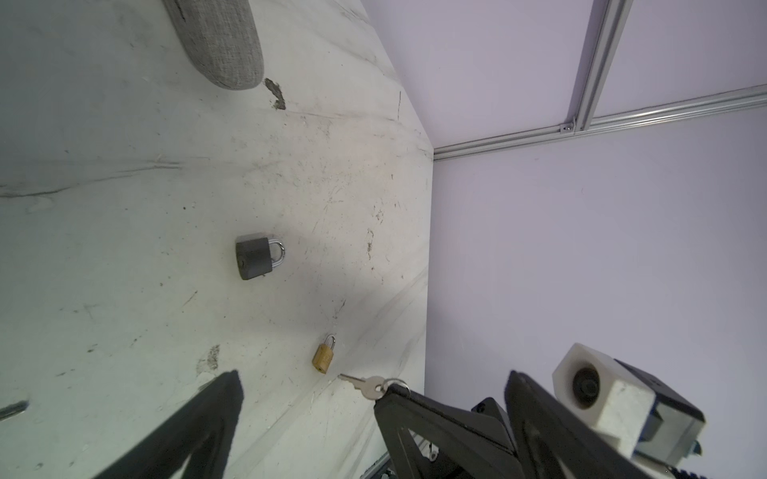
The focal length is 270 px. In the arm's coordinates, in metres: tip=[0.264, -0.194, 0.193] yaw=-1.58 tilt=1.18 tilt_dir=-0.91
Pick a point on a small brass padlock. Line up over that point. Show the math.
Small brass padlock: pixel (324, 357)
Where the gripper would land: (127, 340)
Gap right in the picture ~ 0.189 m
Gap up in the picture ~ -0.053 m
Picture right, in the arm's axes = (cos(yaw), sin(yaw)) = (cos(-1.58), sin(-1.58)) = (-0.009, -1.000)
Picture up, in the arm's axes = (-sin(yaw), cos(yaw)) = (1.000, -0.009)
Move = gap right * picture right + gap up * picture up = 0.189 * (-0.009, -1.000) + (-0.053) * (1.000, -0.009) = (-0.055, -0.189) m
Target = tip + move = (0.264, -0.194) + (-0.055, -0.189) = (0.209, -0.383) m
Length of the move = sqrt((-0.055)**2 + (-0.189)**2) = 0.197 m
Already lined up (within 0.02 m)? 0.197 >= 0.02, so no
